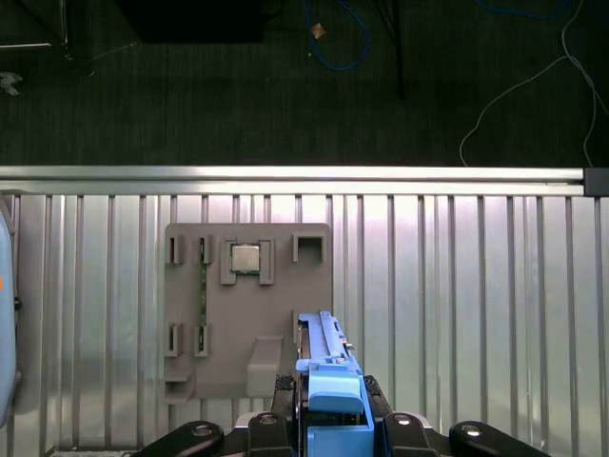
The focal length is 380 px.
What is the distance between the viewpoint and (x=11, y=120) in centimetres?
127.1

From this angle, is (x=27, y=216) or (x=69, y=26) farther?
(x=69, y=26)

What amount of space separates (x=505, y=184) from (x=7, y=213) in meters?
0.627

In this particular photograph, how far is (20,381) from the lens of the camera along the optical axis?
46.3 centimetres

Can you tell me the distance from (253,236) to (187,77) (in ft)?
3.436

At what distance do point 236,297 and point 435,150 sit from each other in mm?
1079

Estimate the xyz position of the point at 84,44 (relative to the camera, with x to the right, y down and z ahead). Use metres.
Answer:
(-0.761, -0.650, 1.284)

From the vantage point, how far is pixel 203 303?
459mm

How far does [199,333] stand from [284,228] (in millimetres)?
161

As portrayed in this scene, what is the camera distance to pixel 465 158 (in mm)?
1325

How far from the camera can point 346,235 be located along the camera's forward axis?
19.05 inches

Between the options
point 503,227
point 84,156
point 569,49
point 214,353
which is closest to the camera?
point 214,353

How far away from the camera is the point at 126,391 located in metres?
0.466

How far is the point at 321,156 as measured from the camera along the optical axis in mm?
1301

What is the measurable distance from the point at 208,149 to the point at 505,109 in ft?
3.487

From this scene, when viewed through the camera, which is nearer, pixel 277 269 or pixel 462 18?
pixel 277 269

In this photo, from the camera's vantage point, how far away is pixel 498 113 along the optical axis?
133.7cm

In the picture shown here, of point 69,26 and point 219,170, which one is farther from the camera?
point 69,26

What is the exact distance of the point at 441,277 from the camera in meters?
0.486

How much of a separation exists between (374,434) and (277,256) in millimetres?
359

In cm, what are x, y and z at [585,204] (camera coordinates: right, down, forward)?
(37.5, -3.8, 49.6)

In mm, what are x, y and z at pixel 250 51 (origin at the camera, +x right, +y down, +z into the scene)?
(-188, -631, 1305)

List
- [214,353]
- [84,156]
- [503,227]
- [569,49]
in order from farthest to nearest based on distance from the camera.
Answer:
1. [569,49]
2. [84,156]
3. [503,227]
4. [214,353]
